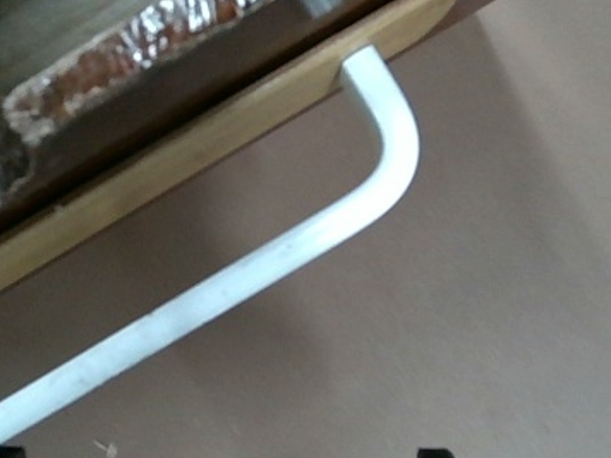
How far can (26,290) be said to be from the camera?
0.920 ft

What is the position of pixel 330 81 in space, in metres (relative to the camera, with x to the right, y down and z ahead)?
(0.006, -0.036, 0.164)

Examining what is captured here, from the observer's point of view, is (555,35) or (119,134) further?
(555,35)

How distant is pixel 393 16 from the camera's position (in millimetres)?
150

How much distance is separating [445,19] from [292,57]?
0.265 feet

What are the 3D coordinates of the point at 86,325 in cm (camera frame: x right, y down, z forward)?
(-9.4, 4.1, 27.9)

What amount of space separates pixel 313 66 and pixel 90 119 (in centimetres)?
5.5

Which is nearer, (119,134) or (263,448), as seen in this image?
(119,134)

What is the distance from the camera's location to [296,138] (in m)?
0.289

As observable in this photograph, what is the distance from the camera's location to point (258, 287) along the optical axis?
137mm

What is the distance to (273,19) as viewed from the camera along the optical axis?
0.121 m

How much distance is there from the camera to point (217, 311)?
0.136 metres

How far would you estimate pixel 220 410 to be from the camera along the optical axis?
0.276 meters

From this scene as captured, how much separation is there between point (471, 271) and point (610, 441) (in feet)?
0.288

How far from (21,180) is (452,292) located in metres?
0.202

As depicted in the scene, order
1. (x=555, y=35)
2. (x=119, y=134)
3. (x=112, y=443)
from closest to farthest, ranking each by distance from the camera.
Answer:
(x=119, y=134)
(x=112, y=443)
(x=555, y=35)

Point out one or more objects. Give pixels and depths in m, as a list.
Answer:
- handle (220, 294): 0.135 m

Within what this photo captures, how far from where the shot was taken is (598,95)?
11.53 inches
